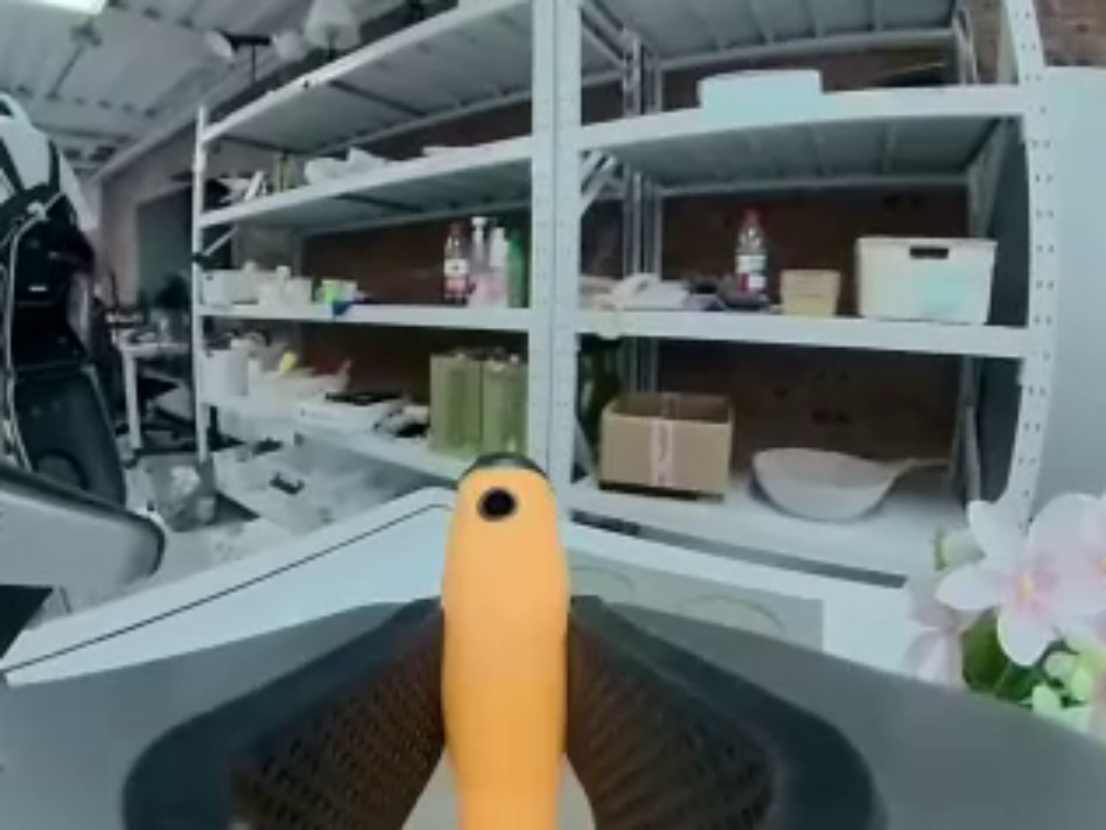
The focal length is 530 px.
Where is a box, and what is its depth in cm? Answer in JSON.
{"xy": [659, 443], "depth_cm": 110.8}
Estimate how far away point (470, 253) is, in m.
1.467
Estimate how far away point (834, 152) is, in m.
1.093
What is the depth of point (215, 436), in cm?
289.5
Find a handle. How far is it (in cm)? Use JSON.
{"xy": [505, 593], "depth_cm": 10.0}
